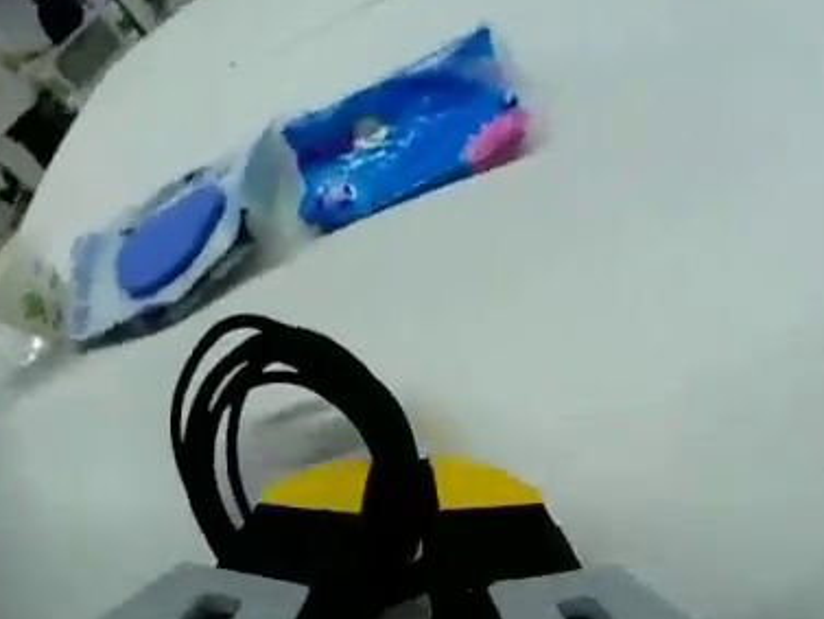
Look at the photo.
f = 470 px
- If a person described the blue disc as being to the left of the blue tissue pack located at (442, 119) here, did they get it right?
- yes
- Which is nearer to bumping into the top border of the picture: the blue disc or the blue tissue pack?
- the blue tissue pack
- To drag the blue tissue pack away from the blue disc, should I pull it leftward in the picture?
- no
